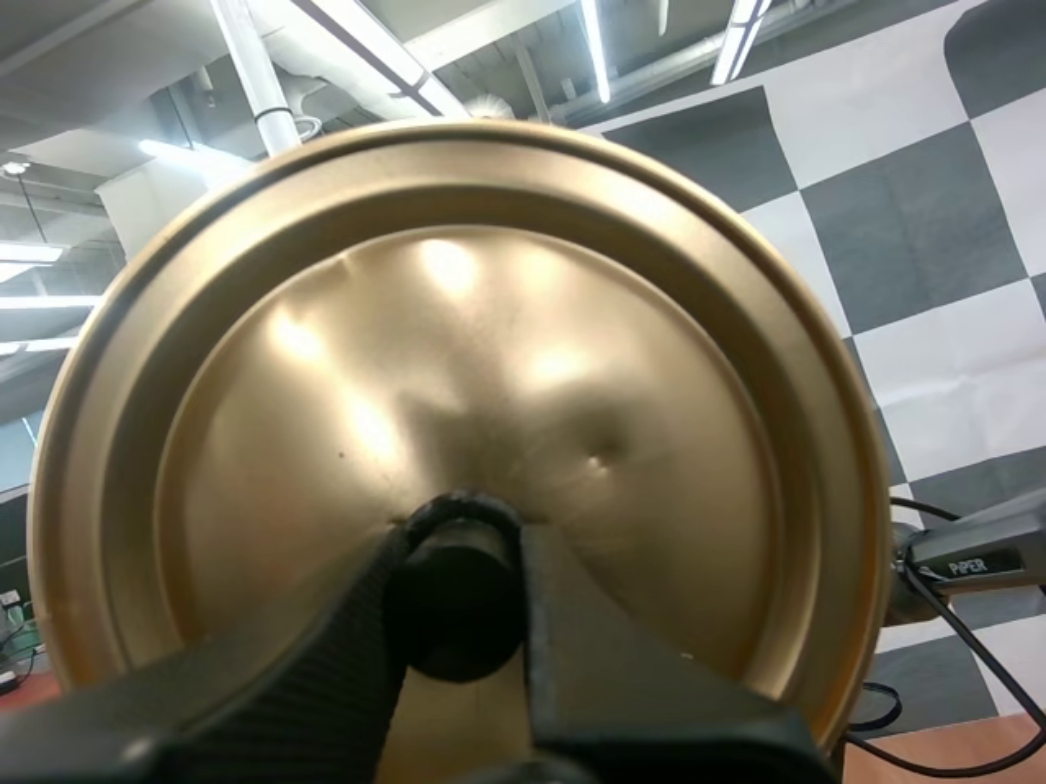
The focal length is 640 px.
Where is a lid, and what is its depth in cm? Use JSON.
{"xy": [510, 311], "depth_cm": 14.7}
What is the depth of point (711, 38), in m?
4.350
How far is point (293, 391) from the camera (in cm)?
14.7
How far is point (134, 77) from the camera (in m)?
2.692
